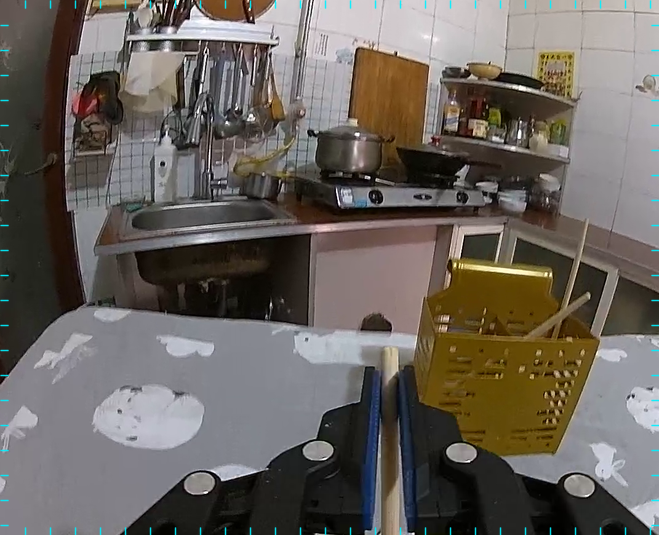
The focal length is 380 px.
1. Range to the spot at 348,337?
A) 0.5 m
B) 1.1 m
A)
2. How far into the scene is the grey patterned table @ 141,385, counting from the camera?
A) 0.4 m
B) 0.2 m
A)
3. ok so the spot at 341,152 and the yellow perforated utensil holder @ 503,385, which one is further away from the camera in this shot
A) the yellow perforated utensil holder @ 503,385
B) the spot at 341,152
B)
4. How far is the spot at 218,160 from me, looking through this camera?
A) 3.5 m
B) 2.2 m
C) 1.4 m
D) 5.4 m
C)
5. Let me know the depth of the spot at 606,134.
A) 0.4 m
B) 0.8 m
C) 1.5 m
C)
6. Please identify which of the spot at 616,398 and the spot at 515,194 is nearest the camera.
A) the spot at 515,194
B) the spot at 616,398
B)
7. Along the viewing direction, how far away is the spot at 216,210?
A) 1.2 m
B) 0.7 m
A)
